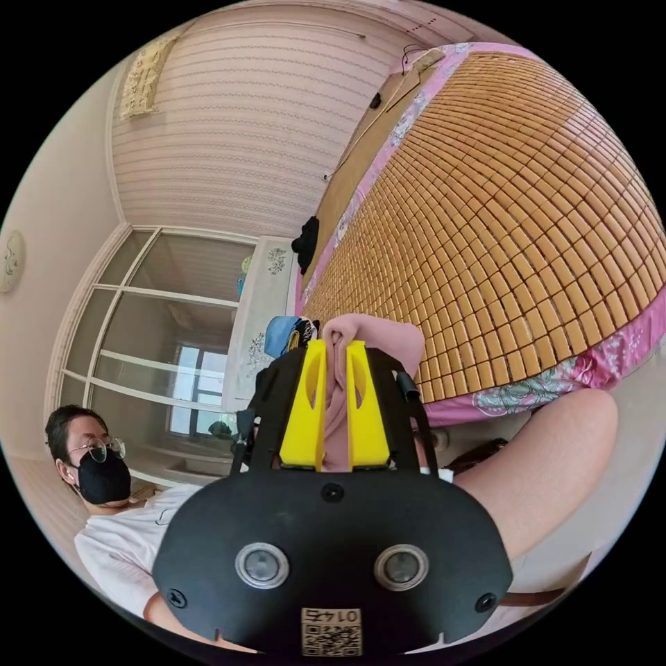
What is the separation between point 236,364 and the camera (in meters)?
1.412

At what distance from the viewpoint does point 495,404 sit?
21.9 cm

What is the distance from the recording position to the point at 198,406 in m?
1.285

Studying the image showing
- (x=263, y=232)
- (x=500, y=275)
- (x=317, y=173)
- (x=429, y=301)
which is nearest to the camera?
(x=500, y=275)

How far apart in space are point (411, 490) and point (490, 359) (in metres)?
0.274

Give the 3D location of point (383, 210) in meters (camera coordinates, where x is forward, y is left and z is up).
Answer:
(0.544, -0.161, 0.423)

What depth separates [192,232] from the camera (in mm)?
1696

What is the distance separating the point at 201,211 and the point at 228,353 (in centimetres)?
158.1

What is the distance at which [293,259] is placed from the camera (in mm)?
1898

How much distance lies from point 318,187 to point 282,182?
34.4 cm

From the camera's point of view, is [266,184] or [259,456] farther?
[266,184]

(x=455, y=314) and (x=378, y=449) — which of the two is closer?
(x=378, y=449)

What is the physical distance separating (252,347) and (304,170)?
5.252 ft

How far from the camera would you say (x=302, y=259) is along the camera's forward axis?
1.638 metres

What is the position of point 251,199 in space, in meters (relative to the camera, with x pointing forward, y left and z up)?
(1.519, 0.816, 1.380)

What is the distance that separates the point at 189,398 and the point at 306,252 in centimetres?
157.8

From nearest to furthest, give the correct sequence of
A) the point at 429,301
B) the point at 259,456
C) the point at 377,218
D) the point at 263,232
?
1. the point at 259,456
2. the point at 429,301
3. the point at 377,218
4. the point at 263,232

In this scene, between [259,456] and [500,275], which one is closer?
[259,456]

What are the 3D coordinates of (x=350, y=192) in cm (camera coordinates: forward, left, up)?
(87.2, -8.5, 79.4)

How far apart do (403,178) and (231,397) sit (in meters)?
1.606

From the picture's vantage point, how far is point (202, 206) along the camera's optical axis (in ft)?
4.830

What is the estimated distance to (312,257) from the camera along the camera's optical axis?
4.935ft

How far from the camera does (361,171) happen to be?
0.777 meters
